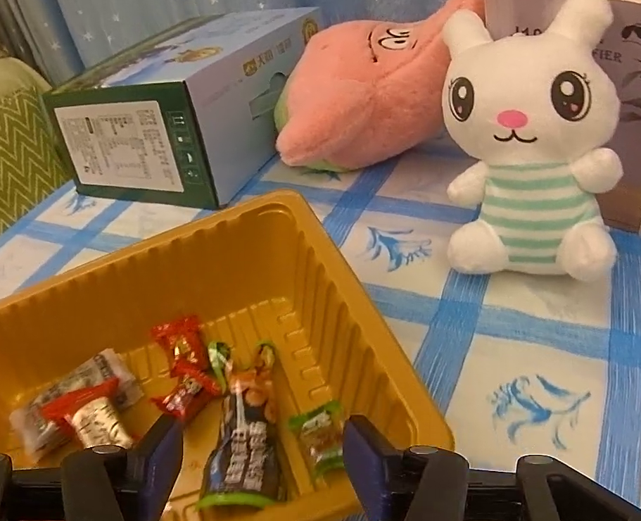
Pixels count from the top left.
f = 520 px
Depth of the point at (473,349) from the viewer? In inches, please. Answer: 12.1
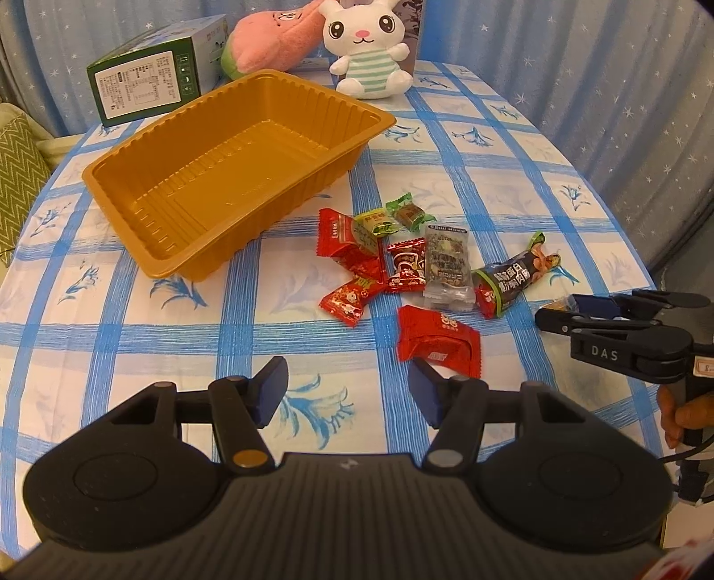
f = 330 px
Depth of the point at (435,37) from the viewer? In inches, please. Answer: 24.0
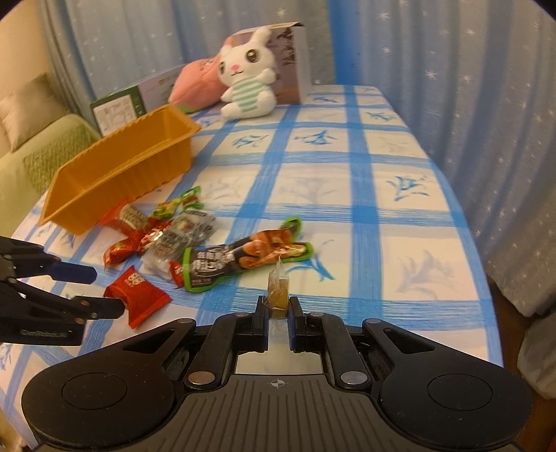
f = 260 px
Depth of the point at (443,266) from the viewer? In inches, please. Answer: 7.8
